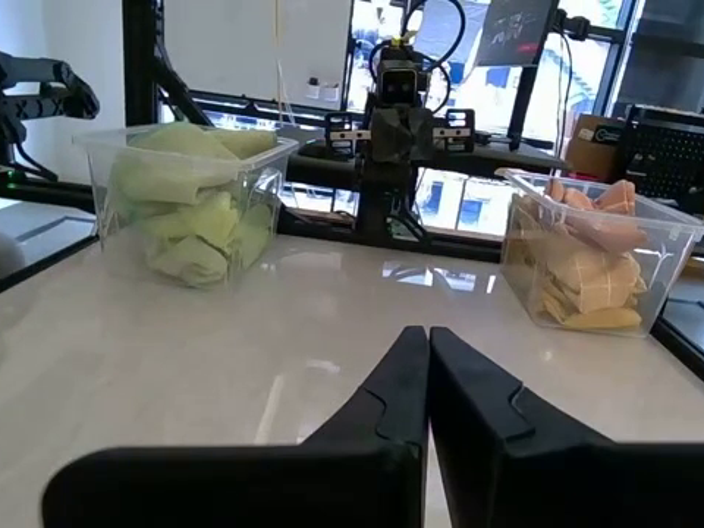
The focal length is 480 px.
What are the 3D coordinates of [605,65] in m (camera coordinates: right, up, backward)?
(1.861, 1.464, -3.372)

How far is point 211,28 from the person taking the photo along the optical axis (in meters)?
3.057

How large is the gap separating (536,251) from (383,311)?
0.208 meters

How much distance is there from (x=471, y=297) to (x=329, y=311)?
20.4 centimetres

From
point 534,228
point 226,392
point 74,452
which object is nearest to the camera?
point 74,452

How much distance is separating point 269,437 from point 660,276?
46.2 centimetres

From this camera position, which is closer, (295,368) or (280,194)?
(295,368)

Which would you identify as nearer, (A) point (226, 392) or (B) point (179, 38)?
(A) point (226, 392)

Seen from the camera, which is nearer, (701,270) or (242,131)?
(242,131)

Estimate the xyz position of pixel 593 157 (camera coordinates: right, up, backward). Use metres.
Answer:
(1.158, 0.511, -2.210)

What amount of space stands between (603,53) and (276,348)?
12.580ft

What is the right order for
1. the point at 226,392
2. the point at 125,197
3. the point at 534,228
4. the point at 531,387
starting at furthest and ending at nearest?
the point at 534,228
the point at 125,197
the point at 531,387
the point at 226,392

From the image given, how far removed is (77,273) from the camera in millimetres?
543

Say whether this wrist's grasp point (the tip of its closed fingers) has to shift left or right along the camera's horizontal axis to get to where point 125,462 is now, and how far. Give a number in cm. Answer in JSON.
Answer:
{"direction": "left", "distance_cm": 3.5}

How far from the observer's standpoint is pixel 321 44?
9.922 ft

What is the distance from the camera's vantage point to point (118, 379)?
378 mm

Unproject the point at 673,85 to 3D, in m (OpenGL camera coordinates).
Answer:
(2.367, 1.313, -3.327)

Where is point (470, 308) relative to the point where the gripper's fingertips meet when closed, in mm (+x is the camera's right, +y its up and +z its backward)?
(129, -37, -477)

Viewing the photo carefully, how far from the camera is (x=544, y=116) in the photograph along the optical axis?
3323 mm

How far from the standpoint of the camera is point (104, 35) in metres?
2.928

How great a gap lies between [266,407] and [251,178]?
282 millimetres

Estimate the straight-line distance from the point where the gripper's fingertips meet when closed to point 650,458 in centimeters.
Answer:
7.4

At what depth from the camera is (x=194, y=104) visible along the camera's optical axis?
71.6cm

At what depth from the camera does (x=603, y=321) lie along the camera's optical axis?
54.9 cm

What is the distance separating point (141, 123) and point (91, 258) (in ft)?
0.752

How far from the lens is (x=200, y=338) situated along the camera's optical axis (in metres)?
0.447

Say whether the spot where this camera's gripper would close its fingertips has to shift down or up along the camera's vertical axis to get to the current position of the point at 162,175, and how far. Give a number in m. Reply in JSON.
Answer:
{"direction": "up", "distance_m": 0.108}
